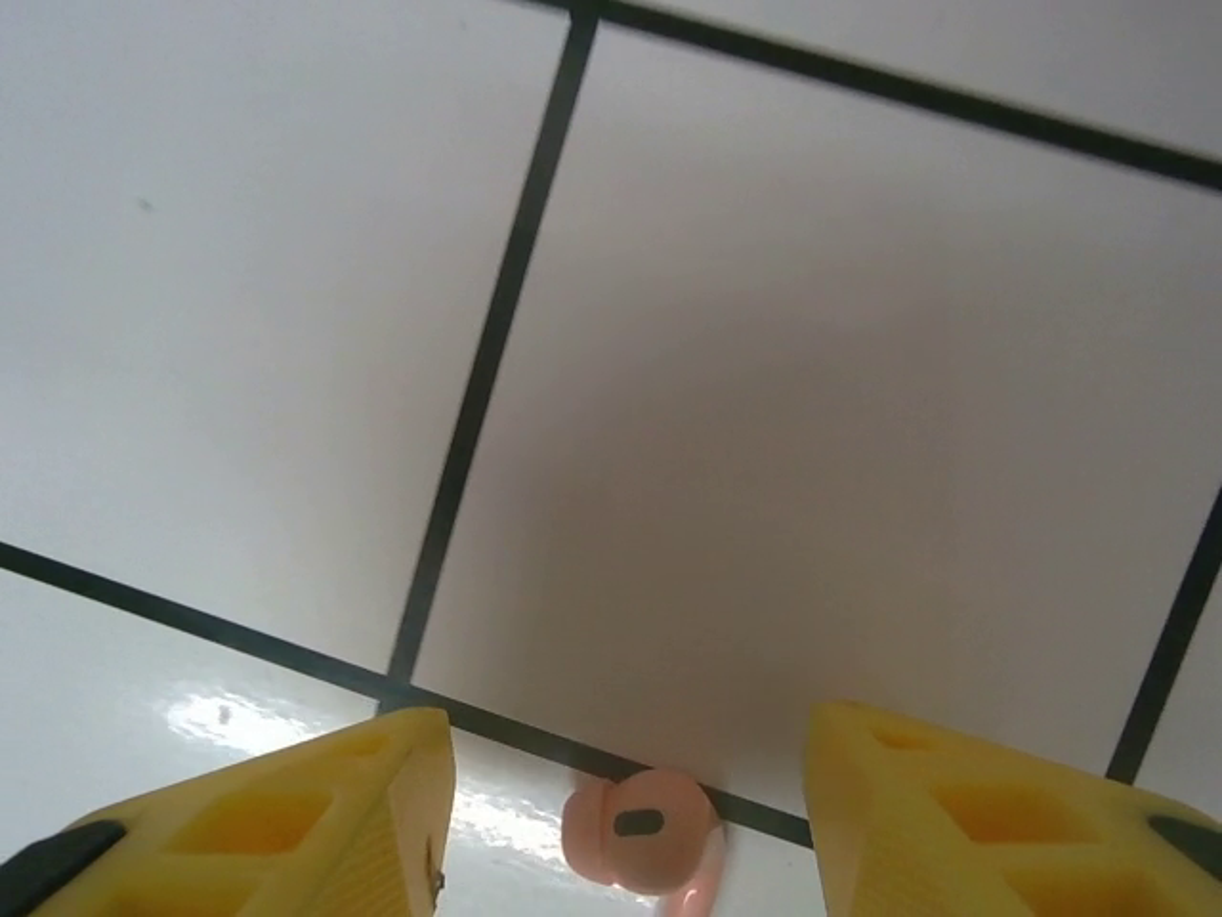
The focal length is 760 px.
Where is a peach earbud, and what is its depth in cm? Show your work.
Position in the image: (646, 831)
Opposite edges: (562, 843), (724, 843)
Size in pixels = 724 - 562 = 162 px
Real size ≈ 2.3 cm
Depth = focal length × real size / size in pixels = 760 × 2.3 / 162 = 10.8 cm
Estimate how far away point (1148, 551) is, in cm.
9.9
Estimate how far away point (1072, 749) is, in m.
0.10
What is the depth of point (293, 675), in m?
0.11
